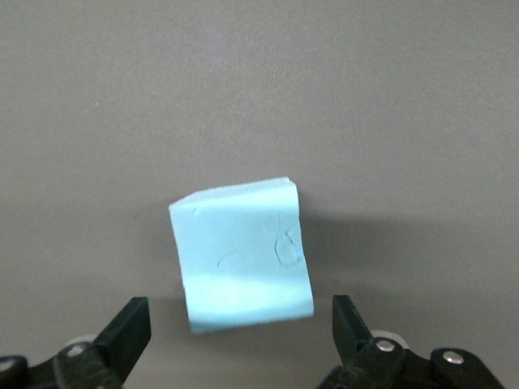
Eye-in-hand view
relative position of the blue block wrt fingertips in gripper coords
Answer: 0.1 cm left, 4.9 cm up and 2.0 cm back.
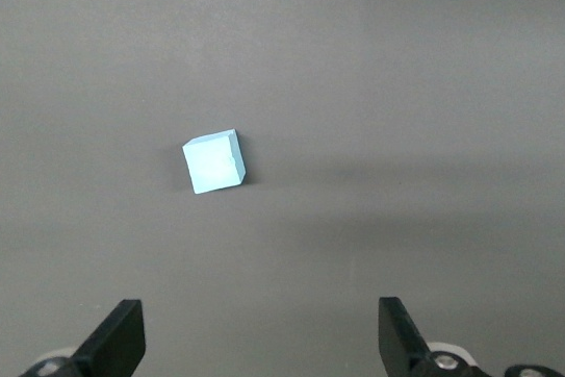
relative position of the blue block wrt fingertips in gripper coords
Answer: 8.0 cm left, 4.8 cm up and 33.5 cm forward.
